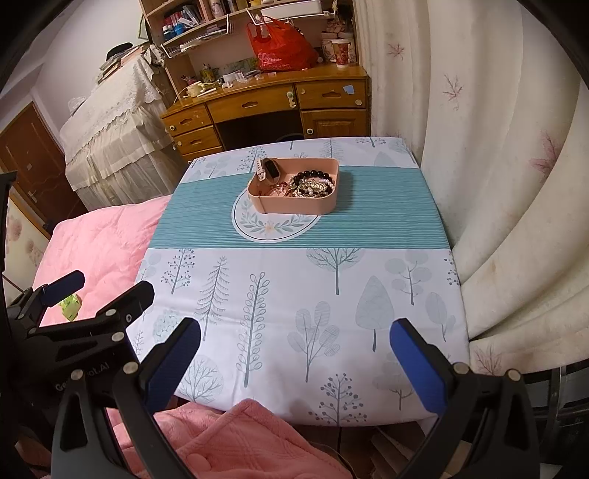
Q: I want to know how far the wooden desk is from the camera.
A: 89.9 cm
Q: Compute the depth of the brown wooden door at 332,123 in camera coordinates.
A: 100.6 cm
